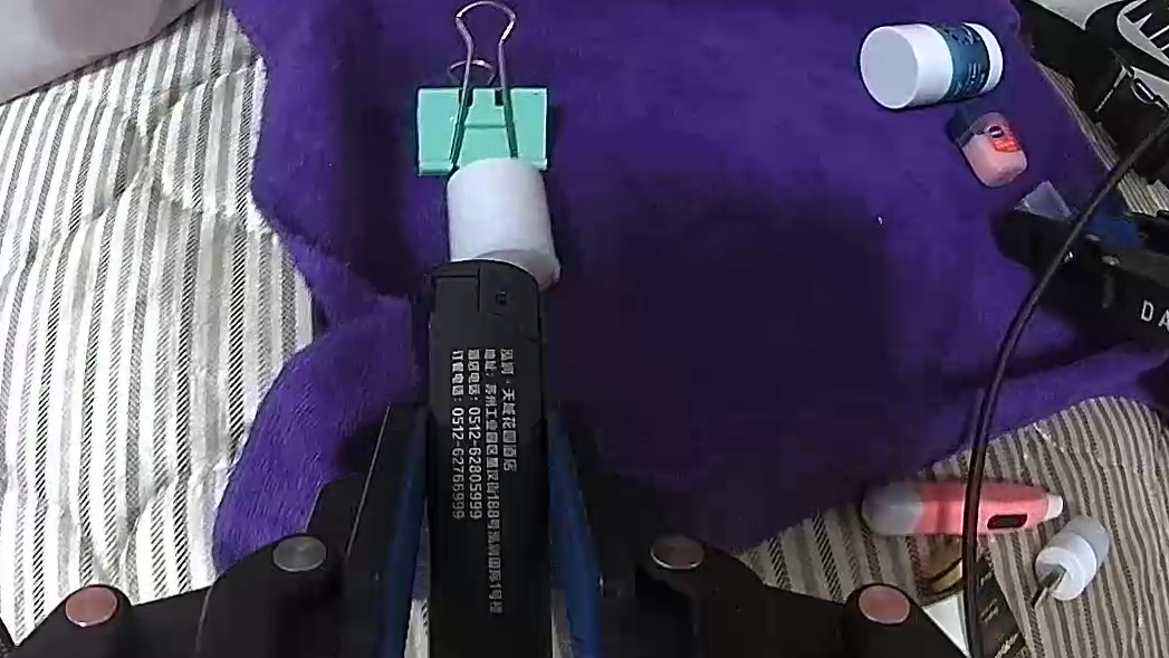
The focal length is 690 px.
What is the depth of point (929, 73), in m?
0.237
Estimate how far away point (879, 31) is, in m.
0.248
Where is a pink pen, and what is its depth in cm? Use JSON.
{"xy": [965, 508], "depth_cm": 15.7}
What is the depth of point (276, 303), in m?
0.199
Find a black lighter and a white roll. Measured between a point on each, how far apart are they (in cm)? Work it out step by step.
Black lighter: at (487, 478), depth ≈ 11.1 cm
White roll: at (501, 223), depth ≈ 18.0 cm
Gap in the image plane ≈ 4.5 cm
Depth gap = 18.0 − 11.1 = 6.9 cm
Total distance = √(gap in the image plane² + depth gap²) = √(4.5² + 6.9²) = 8.2 cm
